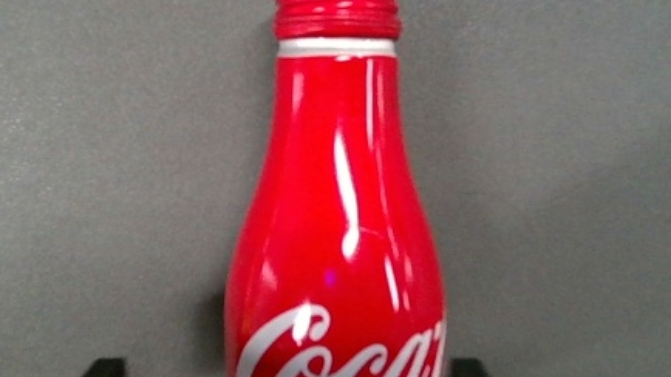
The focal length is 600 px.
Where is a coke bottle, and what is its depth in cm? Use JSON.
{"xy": [336, 261], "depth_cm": 11.7}
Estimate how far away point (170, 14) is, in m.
0.156
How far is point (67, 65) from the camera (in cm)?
15.8
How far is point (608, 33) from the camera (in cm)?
15.7
